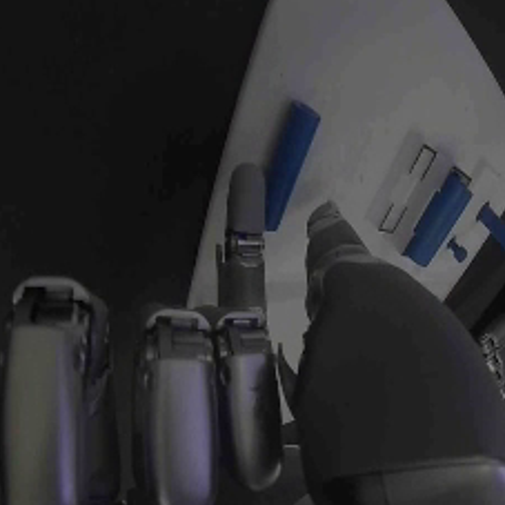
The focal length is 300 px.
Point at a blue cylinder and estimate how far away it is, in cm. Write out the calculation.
Location: (452, 199)
Endpoints: (413, 258), (464, 180)
Apparent size = sqrt((464 - 413)**2 + (258 - 180)**2) = 93 px
True size ~ 5.9 cm
Distance = focal length * true size / apparent size = 300 * 5.9 / 93 = 19.0 cm
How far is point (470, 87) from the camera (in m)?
0.171
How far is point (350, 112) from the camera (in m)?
0.143
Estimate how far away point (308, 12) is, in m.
0.104
